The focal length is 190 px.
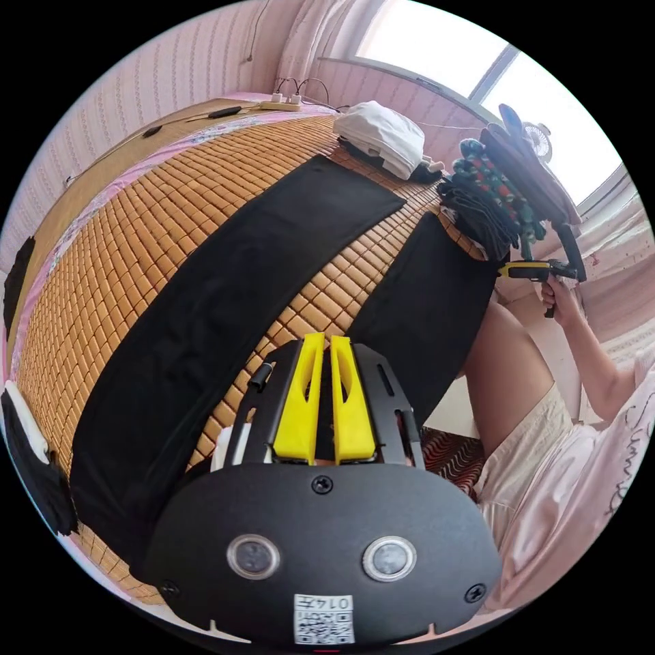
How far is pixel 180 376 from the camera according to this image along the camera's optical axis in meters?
0.20

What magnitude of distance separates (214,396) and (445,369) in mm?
335

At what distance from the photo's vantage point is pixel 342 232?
308 mm

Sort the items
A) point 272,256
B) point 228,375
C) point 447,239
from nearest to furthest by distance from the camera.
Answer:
point 228,375 < point 272,256 < point 447,239

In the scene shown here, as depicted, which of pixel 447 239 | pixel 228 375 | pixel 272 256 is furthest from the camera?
pixel 447 239

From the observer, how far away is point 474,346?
33.7cm

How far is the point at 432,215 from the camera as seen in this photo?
385 millimetres

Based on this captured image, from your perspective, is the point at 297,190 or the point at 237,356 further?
the point at 297,190

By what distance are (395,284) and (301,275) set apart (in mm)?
149

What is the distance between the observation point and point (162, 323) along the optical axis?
0.693 feet

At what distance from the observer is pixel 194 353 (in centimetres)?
21.2

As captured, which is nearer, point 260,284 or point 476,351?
point 260,284

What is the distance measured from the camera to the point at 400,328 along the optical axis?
27.5 cm

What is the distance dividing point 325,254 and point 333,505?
30.1 centimetres

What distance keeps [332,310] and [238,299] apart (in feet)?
0.43

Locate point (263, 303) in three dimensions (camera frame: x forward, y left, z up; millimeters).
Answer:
(247, 88, 41)

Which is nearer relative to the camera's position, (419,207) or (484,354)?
(484,354)

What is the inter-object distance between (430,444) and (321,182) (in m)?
0.68

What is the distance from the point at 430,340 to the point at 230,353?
0.950 feet

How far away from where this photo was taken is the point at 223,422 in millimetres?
201

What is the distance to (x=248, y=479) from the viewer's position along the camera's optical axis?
0.148 ft

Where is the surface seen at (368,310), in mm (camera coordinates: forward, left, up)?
(271, -57, 33)

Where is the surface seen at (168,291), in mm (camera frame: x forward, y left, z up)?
(224, 240, 63)
